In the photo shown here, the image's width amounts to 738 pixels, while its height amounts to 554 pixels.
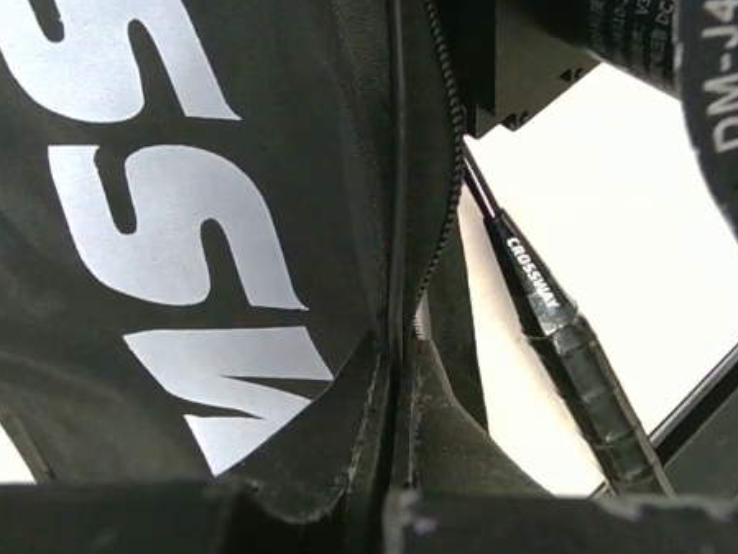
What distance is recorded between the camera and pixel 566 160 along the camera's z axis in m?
0.306

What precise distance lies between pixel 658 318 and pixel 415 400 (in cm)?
28.2

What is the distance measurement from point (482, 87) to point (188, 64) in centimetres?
8.7

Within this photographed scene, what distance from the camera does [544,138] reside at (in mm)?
300

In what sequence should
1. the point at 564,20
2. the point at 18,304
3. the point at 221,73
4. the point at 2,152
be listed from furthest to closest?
the point at 18,304 > the point at 2,152 > the point at 221,73 > the point at 564,20

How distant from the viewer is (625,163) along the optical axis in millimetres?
315

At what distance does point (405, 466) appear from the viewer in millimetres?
82

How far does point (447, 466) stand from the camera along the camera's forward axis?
0.269 feet

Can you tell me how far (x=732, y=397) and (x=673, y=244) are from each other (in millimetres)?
110

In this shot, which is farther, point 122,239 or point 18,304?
point 18,304

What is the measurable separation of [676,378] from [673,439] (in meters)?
0.039

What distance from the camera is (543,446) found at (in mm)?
357

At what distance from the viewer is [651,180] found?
32.2 cm

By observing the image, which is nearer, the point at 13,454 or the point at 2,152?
the point at 2,152

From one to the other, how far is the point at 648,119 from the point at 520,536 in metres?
0.314

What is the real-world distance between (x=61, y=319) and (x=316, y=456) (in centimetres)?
20.0

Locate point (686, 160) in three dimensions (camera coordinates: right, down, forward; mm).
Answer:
(149, -55, 323)

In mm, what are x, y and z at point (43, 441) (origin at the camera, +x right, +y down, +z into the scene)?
(-124, 63, 282)

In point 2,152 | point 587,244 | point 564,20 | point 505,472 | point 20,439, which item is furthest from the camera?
point 587,244

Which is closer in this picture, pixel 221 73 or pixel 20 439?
pixel 221 73

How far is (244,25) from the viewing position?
0.616 ft

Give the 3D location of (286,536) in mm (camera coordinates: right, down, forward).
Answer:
(-5, 16, 43)

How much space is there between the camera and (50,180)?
23.2cm
